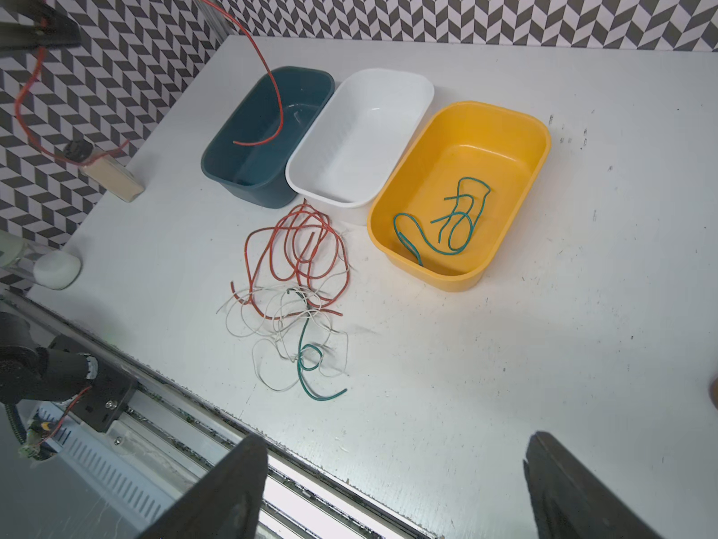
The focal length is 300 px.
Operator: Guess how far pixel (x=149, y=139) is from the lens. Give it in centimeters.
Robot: ~76.9 cm.
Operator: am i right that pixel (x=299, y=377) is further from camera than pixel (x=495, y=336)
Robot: Yes.
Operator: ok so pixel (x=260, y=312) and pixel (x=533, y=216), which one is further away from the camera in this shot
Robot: Pixel (x=260, y=312).
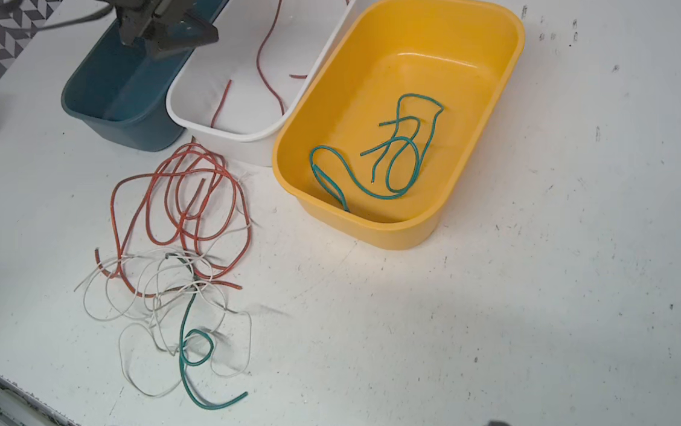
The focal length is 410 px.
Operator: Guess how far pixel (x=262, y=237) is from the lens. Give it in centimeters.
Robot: ~41.3 cm.
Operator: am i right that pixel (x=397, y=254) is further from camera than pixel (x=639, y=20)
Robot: No.
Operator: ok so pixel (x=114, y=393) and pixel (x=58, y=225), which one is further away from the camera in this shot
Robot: Pixel (x=58, y=225).
